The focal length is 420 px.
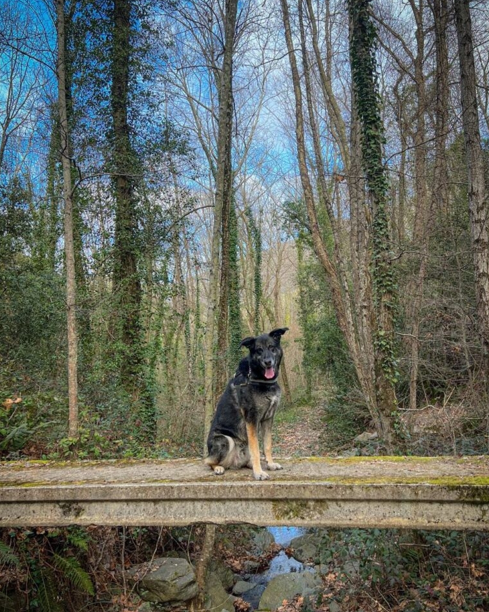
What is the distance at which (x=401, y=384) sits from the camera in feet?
39.9

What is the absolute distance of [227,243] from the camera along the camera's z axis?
11269 mm

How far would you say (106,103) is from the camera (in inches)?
497

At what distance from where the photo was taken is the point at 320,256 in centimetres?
1142

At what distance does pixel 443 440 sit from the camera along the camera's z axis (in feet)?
22.7

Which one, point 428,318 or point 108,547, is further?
point 428,318

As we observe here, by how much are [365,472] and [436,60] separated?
1467 cm

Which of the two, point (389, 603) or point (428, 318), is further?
point (428, 318)

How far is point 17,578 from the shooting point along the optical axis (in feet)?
13.8

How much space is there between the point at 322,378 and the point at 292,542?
13.4 metres

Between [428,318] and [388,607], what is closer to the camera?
[388,607]

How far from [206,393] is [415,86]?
14635mm

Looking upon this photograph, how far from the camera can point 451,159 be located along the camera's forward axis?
15.0 meters

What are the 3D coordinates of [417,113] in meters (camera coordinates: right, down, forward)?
(5.21, -5.79, 12.63)

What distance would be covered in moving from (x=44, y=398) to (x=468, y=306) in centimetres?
908

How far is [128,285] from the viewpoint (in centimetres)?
1233

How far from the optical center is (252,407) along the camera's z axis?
421cm

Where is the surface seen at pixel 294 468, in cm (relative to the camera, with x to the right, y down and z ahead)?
(53, 174, 442)

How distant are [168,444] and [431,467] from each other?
7.08 metres

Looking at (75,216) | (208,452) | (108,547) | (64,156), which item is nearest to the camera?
(208,452)

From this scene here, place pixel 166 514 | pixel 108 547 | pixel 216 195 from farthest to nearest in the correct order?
pixel 216 195, pixel 108 547, pixel 166 514

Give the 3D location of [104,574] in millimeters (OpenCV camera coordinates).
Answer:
(-1797, 3454, 5286)

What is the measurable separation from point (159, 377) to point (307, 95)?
11.6 meters
